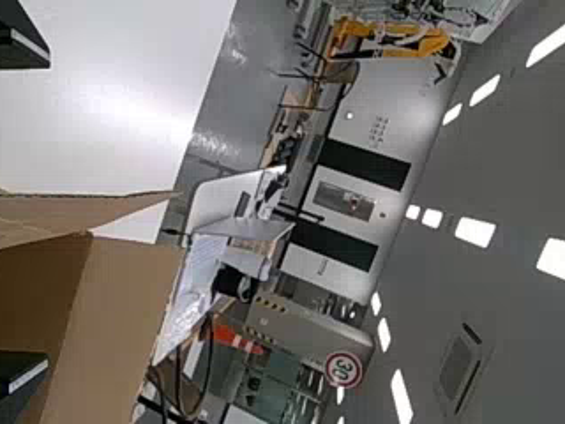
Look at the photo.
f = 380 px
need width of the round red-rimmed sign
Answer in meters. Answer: Somewhere near 0.44 m.
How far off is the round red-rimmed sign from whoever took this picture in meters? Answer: Maybe 4.68 m.
